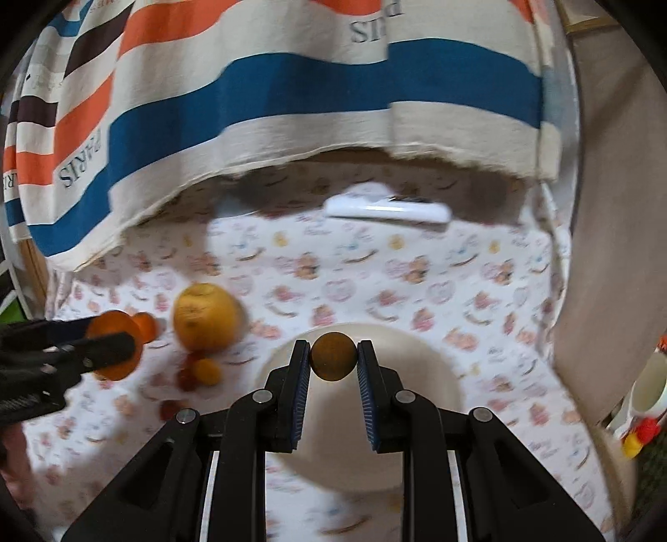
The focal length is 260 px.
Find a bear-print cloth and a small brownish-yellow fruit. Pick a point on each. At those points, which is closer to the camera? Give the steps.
Bear-print cloth: at (478, 288), depth: about 30.1 cm
Small brownish-yellow fruit: at (334, 350), depth: about 11.4 cm
Depths: 11.4 < 30.1
Closer: small brownish-yellow fruit
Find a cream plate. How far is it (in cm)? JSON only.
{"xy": [334, 454], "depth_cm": 17.8}
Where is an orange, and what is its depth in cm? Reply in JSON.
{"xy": [146, 324], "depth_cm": 28.6}
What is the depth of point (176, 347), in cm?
29.2
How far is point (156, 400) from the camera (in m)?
0.21
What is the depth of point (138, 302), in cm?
34.9
